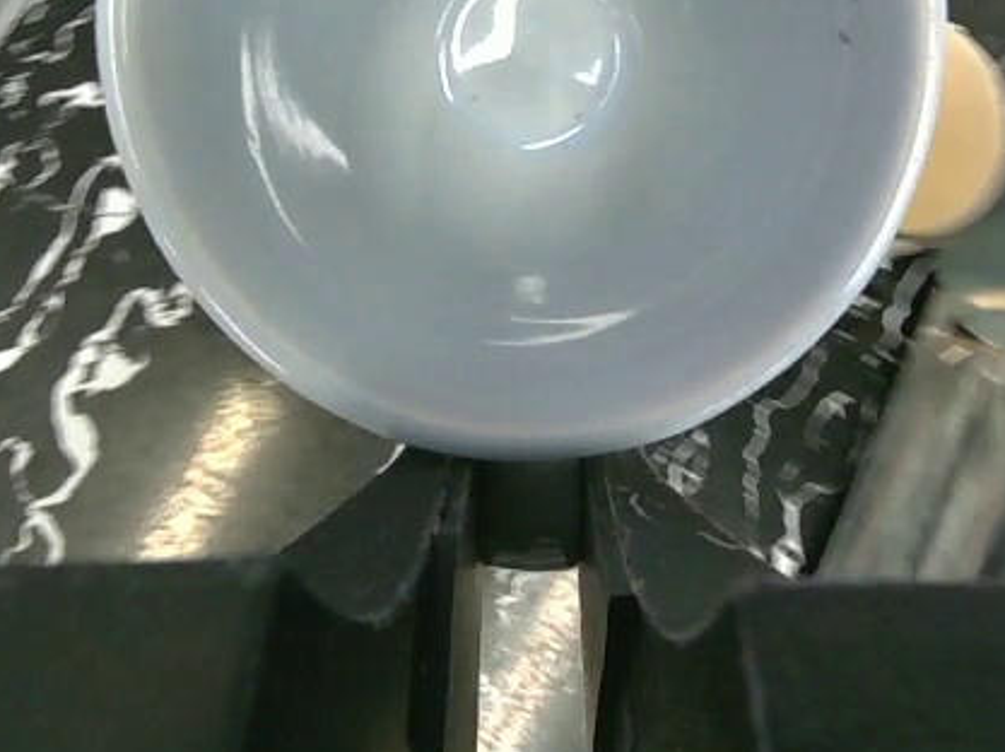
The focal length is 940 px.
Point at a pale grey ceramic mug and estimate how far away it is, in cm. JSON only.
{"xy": [526, 20], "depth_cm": 12.6}
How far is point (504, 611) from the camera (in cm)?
36.5
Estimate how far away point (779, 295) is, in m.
0.106
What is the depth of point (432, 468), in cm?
10.6
